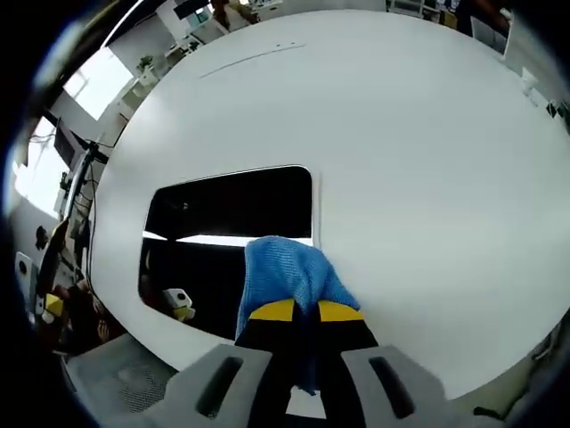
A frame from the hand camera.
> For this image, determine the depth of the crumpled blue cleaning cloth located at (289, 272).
10.8 cm
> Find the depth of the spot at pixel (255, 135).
18.6 cm
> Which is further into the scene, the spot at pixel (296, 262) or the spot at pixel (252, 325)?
the spot at pixel (296, 262)
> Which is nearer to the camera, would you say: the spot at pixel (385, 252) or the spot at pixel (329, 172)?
the spot at pixel (385, 252)
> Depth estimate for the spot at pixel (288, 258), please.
11.1 cm
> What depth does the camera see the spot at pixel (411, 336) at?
9.7 cm
